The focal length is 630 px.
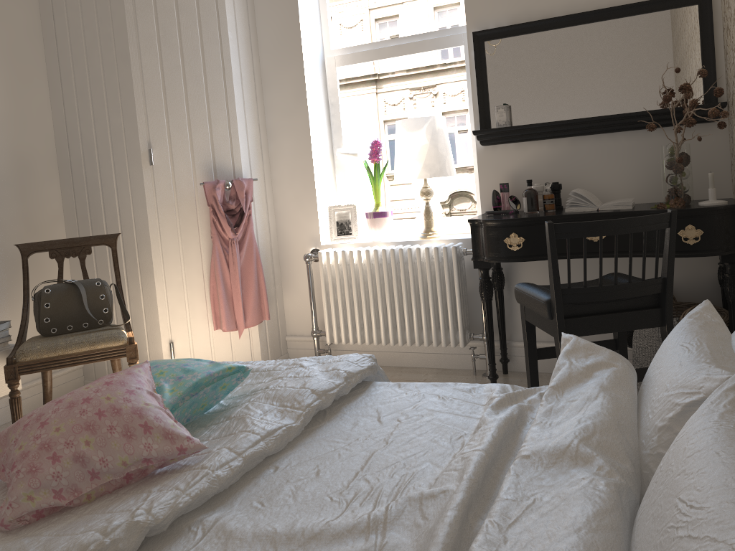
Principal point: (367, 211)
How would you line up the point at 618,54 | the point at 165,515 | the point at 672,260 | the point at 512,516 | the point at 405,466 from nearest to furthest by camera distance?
the point at 512,516, the point at 165,515, the point at 405,466, the point at 672,260, the point at 618,54

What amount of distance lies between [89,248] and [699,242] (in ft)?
9.09

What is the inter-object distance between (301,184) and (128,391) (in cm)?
240

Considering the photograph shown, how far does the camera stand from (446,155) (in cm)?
334

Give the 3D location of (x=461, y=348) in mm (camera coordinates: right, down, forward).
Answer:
(496, 723, 3350)

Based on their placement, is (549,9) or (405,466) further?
(549,9)

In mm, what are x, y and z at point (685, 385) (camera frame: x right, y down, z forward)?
(546, 299, 1088)

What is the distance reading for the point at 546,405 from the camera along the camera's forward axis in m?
1.33

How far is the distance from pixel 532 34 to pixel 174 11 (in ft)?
6.07

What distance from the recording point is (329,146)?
3815mm

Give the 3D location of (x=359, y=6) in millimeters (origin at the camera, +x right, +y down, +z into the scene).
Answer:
(-44, -1212, 3730)

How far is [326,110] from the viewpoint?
382cm

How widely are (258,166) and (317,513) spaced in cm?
269

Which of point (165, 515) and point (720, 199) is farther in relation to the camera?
point (720, 199)

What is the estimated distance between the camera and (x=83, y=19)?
11.1ft

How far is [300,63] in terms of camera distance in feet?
11.8

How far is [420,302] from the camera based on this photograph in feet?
10.7

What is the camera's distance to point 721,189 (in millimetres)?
2808

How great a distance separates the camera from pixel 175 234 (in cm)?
336

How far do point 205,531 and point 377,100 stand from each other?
9.55 feet

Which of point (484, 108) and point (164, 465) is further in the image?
point (484, 108)

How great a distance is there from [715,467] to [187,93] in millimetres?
3117

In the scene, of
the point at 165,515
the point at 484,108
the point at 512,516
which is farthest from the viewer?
the point at 484,108
